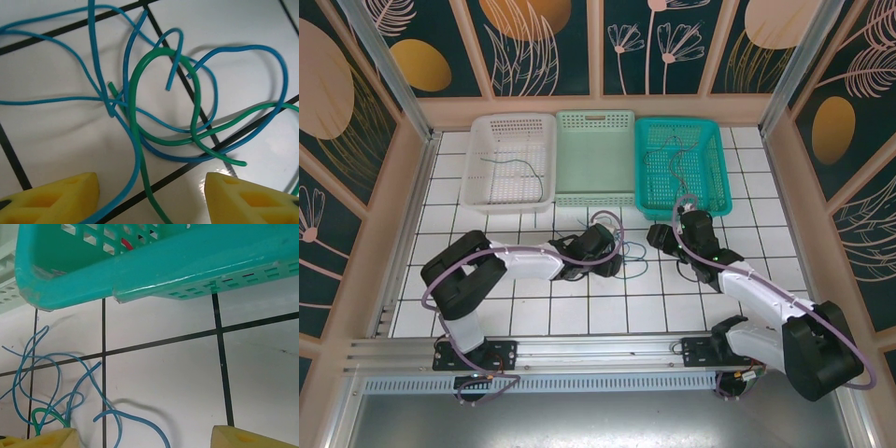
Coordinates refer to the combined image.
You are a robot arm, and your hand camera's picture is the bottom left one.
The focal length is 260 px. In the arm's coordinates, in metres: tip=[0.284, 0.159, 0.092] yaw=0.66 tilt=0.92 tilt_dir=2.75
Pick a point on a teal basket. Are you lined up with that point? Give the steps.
Teal basket: pixel (191, 258)
Going straight down, the gripper lands at: (217, 432)
Error right in the image: about 0.031 m (measured in the arm's xy plane; from this camera angle, the point appears left of the landing spot)
Error up in the image: about 0.050 m
Image right, in the arm's axes = (cos(yaw), sin(yaw)) = (cos(0.66), sin(0.66)) = (0.790, 0.613)
Image up, in the arm's axes = (-sin(yaw), cos(yaw)) = (-0.613, 0.790)
Move = error right * image right + error up * image up = 0.031 * (0.790, 0.613) + 0.050 * (-0.613, 0.790) = (-0.006, 0.059) m
Target = tip + move = (0.284, 0.159) + (-0.006, 0.059) = (0.278, 0.218) m
Distance to move = sqrt((-0.006)^2 + 0.059^2) = 0.059 m
Lined up (within 0.02 m)? 0.059 >= 0.02, so no
